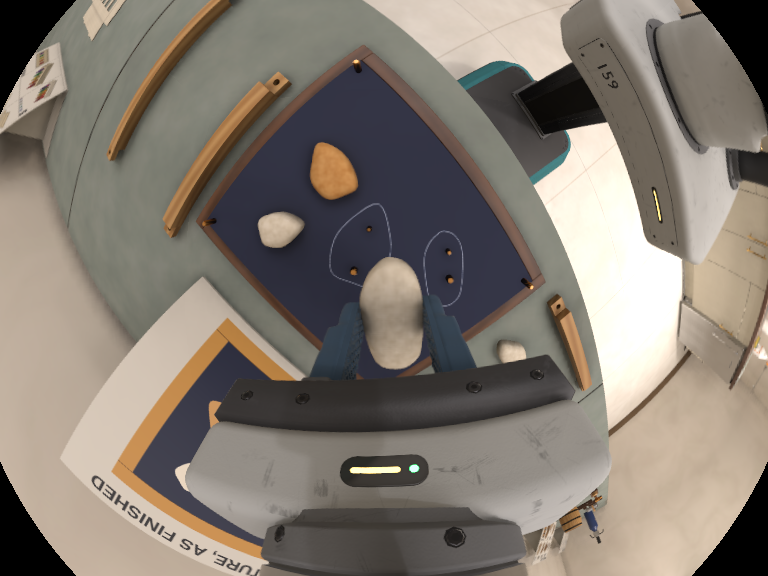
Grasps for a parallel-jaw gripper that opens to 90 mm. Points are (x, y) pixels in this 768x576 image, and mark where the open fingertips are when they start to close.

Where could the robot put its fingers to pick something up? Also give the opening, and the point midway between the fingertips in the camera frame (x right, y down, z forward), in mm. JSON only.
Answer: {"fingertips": [[302, 185], [362, 156]], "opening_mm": 58, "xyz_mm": [-45, -100, 198]}

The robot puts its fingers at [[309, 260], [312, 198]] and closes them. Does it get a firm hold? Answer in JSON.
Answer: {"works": false, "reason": "slips"}

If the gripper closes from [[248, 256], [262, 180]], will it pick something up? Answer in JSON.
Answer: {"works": false, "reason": "misses"}

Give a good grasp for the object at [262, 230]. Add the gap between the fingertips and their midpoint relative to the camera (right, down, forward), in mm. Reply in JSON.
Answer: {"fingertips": [[282, 200], [285, 256]], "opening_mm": 53, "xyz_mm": [-93, -54, 218]}

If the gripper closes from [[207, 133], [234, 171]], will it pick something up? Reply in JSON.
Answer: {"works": true}

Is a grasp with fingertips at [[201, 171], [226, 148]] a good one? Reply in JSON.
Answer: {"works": false, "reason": "too_narrow"}

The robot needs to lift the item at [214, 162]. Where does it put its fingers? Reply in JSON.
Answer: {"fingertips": [[212, 196], [219, 121]]}

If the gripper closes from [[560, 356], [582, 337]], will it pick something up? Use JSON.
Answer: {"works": true}

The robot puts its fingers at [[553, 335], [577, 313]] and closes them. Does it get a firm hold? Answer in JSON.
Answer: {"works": false, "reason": "off_balance"}

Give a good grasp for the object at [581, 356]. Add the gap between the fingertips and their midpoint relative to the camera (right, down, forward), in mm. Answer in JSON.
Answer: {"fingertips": [[561, 356], [582, 339]], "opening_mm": 40, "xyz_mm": [265, 84, 282]}

